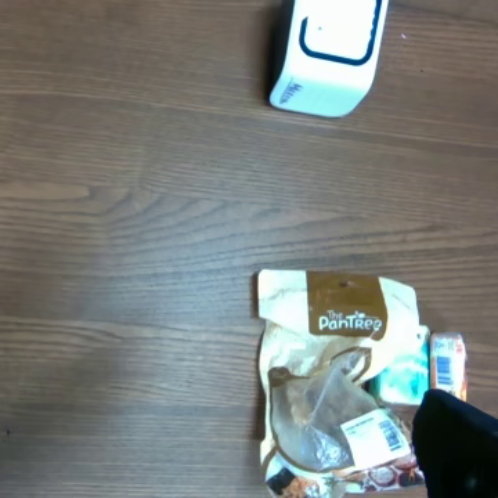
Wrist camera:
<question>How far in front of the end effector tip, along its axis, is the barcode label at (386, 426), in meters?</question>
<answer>Only counting the approach direction, the barcode label at (386, 426) is forward of the fingertip plane by 0.202 m.</answer>
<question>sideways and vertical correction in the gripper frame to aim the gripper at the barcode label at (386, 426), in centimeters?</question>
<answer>The alignment correction needed for the barcode label at (386, 426) in the end effector's frame is 16.0 cm to the right and 22.6 cm down.</answer>
